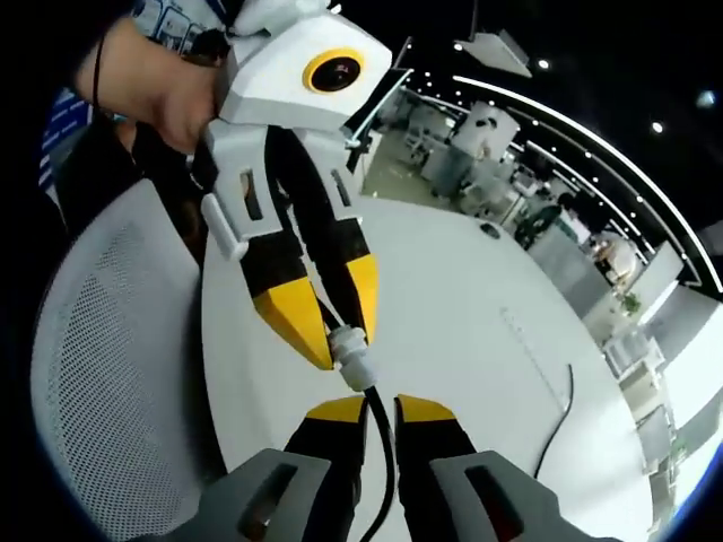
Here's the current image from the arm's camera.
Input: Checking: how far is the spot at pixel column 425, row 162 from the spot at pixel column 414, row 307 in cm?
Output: 430.5 centimetres.
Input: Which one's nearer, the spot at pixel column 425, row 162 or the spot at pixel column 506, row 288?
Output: The spot at pixel column 506, row 288.
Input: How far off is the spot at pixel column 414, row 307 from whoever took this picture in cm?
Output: 40.9 centimetres.
